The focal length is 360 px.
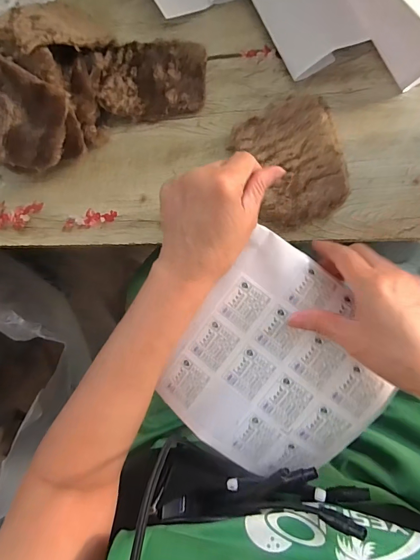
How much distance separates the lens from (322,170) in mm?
373

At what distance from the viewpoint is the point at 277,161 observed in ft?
1.260

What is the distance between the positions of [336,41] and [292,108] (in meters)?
0.085

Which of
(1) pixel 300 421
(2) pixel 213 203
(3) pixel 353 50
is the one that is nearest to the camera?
(2) pixel 213 203

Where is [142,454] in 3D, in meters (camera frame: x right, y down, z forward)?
(-0.078, 0.203, 0.420)

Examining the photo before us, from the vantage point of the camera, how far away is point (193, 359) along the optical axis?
0.332 m

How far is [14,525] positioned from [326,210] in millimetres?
378

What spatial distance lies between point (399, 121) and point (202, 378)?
335 mm

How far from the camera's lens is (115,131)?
1.419ft

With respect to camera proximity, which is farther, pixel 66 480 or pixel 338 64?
pixel 338 64

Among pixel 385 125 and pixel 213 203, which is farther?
pixel 385 125

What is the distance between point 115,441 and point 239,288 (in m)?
0.168

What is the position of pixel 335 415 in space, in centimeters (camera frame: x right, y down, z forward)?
(10.8, 11.7, 31.3)

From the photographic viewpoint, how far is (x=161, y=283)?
292mm

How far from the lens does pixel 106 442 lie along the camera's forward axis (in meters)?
0.300

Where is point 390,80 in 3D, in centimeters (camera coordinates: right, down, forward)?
(19.3, -21.4, 38.7)

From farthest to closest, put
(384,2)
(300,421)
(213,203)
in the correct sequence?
(384,2), (300,421), (213,203)

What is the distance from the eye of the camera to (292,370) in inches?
12.43

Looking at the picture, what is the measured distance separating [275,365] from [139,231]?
8.49 inches

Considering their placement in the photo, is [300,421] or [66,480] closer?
[66,480]

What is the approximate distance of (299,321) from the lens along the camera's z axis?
29.4 centimetres

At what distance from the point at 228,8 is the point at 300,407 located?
1.465 ft

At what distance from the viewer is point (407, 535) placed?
0.266 meters
